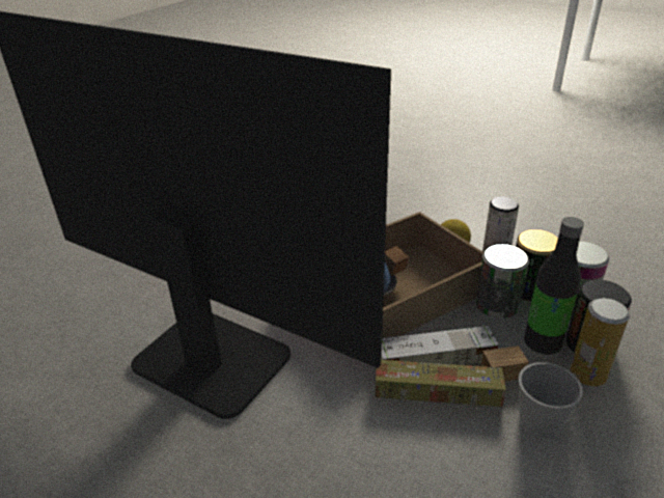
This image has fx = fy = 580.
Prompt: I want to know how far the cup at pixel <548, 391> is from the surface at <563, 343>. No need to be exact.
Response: 15 centimetres

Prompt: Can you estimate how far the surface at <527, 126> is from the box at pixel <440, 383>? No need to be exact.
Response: 110 centimetres

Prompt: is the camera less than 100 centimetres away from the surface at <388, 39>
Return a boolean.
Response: false

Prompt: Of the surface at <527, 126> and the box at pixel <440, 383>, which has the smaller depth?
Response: the box at pixel <440, 383>

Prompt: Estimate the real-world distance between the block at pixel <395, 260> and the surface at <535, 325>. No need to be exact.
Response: 26 centimetres

